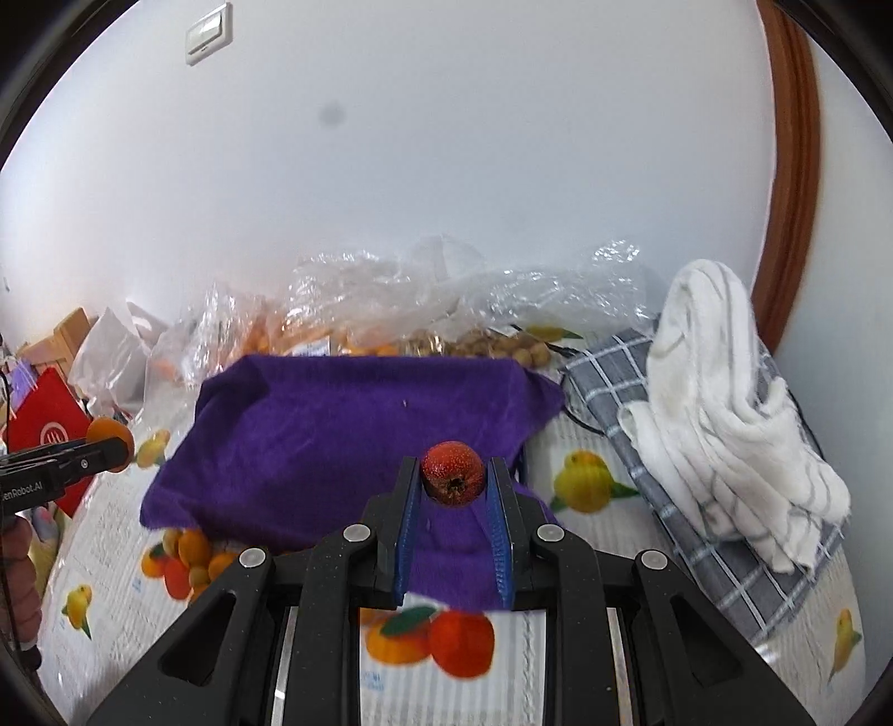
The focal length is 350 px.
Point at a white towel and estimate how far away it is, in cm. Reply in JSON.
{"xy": [720, 414], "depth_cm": 19.1}
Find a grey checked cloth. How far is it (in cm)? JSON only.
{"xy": [620, 380], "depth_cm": 29.7}
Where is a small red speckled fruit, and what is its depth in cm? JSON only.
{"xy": [452, 473], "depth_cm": 10.9}
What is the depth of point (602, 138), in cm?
29.4
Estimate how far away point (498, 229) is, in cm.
38.1
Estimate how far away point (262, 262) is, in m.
0.43
